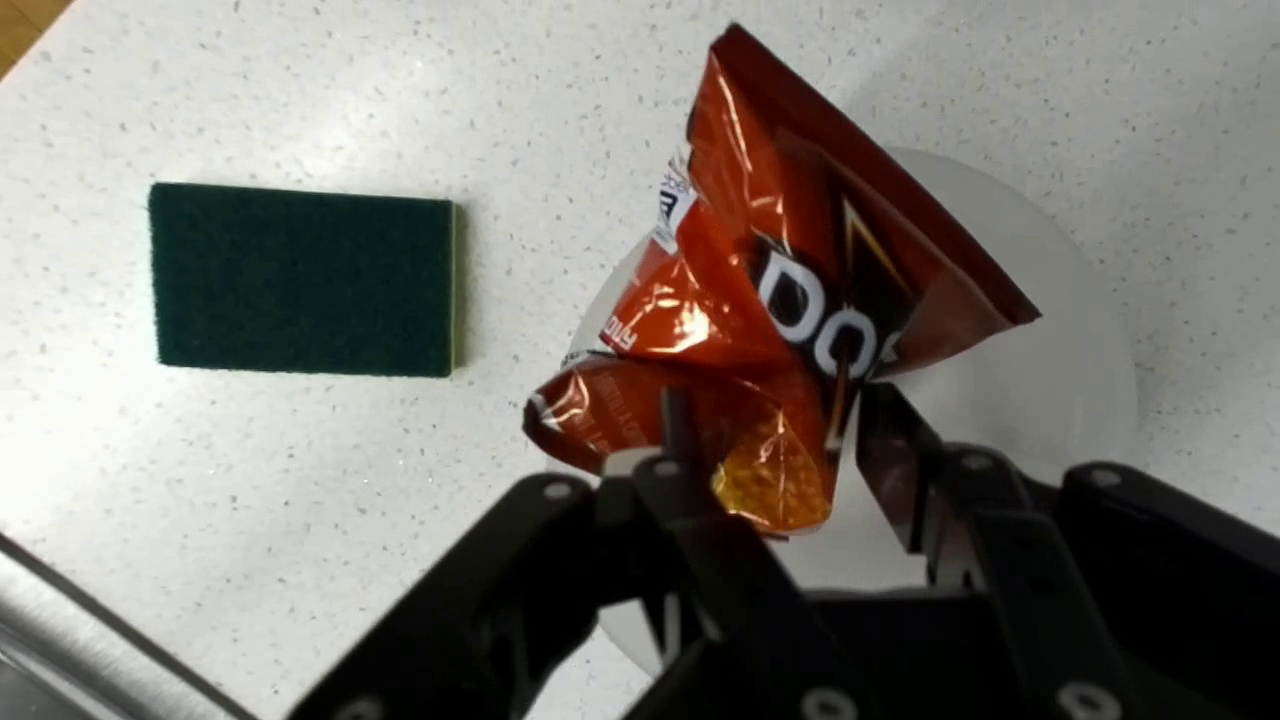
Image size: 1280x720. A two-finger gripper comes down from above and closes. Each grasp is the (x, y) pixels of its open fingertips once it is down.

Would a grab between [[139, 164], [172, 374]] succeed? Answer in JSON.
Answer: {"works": false, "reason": "slips"}

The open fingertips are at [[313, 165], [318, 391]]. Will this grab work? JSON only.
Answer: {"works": true}

